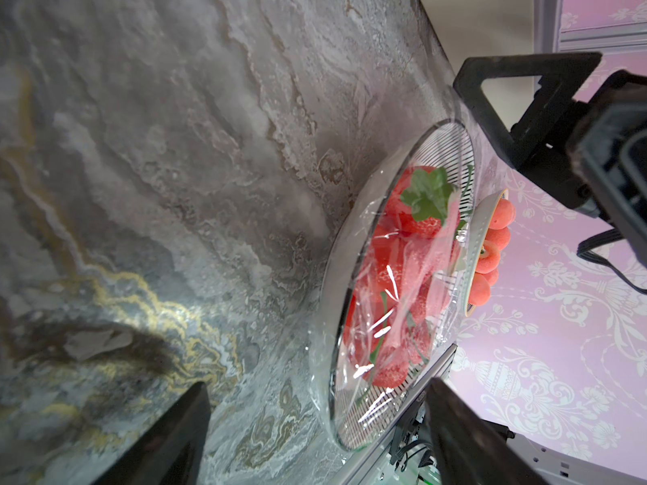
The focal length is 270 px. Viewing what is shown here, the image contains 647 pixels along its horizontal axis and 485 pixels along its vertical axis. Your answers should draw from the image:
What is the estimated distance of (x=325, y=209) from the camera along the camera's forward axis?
145mm

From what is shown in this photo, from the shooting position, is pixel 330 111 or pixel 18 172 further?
pixel 330 111

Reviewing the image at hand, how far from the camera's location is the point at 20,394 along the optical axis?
6.9cm

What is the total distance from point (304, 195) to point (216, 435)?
113 mm

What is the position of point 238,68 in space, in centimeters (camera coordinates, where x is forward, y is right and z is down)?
(9.1, -2.9, -5.5)

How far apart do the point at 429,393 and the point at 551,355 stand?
0.76m

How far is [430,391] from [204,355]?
8.6 centimetres

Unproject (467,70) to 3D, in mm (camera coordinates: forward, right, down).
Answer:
(150, 80, -89)

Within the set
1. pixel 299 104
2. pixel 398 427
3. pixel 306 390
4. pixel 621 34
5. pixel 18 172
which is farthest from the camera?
pixel 621 34

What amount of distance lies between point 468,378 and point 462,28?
31.18 inches

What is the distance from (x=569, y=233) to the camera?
0.63 meters

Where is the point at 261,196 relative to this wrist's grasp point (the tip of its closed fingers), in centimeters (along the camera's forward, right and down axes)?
(1.5, -2.4, -6.7)

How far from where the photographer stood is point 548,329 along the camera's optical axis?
0.65 meters

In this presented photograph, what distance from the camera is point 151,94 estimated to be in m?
0.07

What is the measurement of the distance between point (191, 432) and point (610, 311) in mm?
829

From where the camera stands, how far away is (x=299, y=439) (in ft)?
0.63

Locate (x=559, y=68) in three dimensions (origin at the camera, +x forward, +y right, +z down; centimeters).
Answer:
(15.2, 13.1, -9.1)

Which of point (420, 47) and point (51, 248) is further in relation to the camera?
point (420, 47)

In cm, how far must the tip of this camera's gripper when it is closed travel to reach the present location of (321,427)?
14.7

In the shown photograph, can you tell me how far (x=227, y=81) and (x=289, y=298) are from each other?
0.09 metres

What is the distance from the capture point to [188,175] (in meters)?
0.09

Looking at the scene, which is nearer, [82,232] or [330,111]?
[82,232]

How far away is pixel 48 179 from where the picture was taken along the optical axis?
6.3 cm

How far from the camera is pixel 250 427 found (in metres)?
0.14

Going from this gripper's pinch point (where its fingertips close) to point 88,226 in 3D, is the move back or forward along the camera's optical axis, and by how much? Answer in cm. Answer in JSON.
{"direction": "back", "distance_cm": 2.5}

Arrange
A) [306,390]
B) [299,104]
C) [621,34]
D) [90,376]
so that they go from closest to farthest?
[90,376]
[299,104]
[306,390]
[621,34]

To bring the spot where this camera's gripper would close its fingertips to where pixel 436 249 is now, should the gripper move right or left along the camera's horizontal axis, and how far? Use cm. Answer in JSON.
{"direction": "right", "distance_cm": 6.8}
